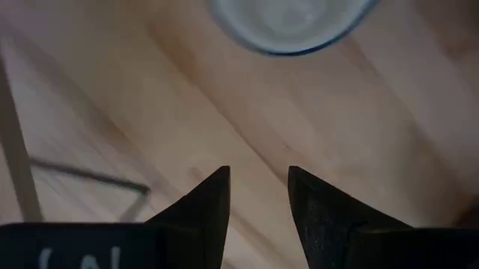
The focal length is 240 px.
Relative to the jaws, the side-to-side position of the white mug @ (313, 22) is 2.6 cm right.
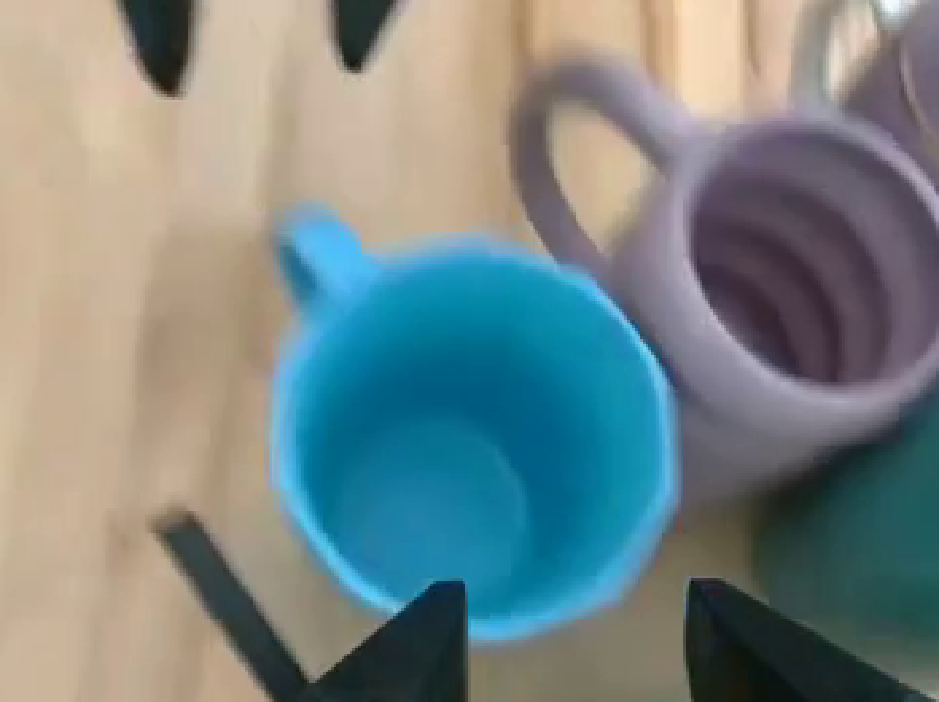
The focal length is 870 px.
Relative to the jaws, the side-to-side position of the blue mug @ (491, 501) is 1.5 cm left.
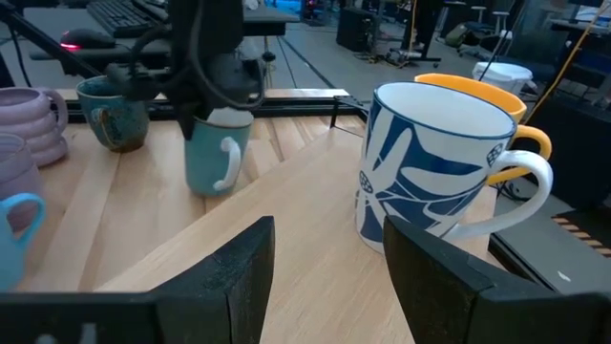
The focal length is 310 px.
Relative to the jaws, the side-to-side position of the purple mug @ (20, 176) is 33.9 cm left.
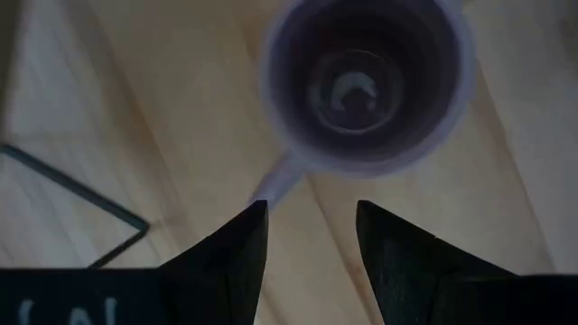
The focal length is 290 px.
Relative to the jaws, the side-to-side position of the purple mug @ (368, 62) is 4.0 cm right.
